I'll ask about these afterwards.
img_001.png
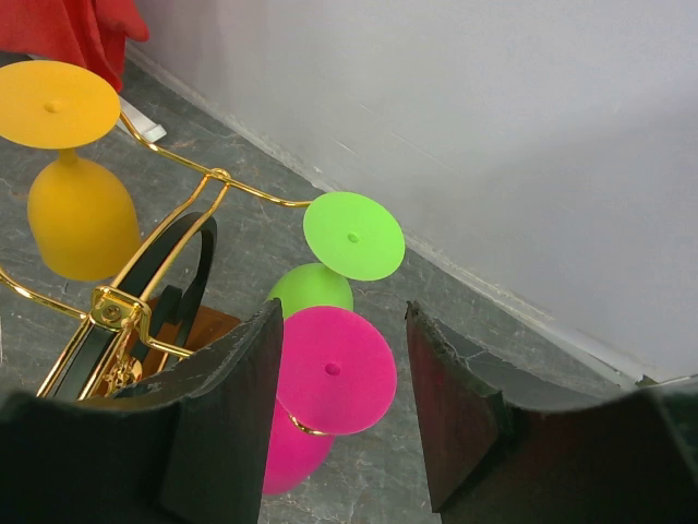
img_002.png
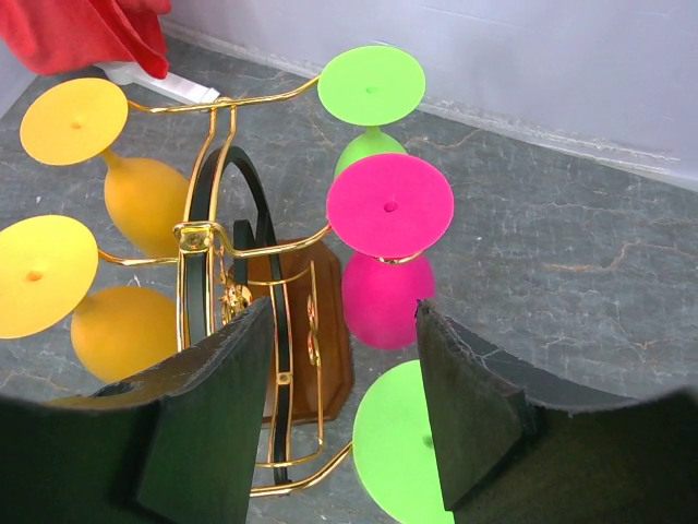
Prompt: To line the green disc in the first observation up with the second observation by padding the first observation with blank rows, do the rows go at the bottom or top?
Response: bottom

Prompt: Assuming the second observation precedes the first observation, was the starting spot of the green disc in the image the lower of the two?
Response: no

